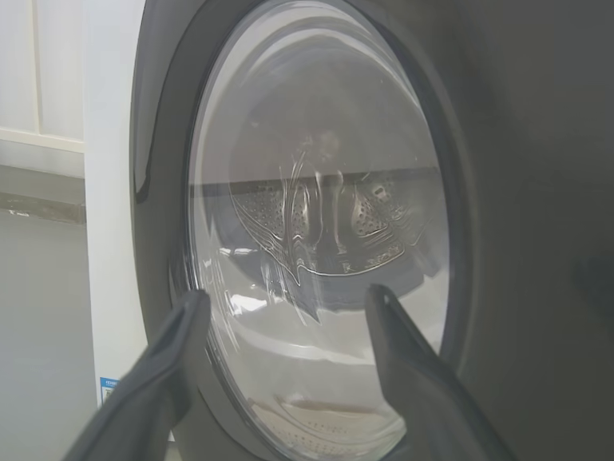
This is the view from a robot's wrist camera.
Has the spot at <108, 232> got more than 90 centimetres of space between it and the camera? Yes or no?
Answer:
No.
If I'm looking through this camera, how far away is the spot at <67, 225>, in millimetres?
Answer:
About 1129 millimetres.
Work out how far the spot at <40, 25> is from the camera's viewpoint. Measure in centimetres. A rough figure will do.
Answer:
About 101 centimetres.
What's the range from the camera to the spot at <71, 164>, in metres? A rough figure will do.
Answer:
About 1.24 metres.
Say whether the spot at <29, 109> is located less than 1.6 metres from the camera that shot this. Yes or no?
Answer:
Yes.
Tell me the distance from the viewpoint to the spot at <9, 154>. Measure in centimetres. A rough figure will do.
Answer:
About 122 centimetres.
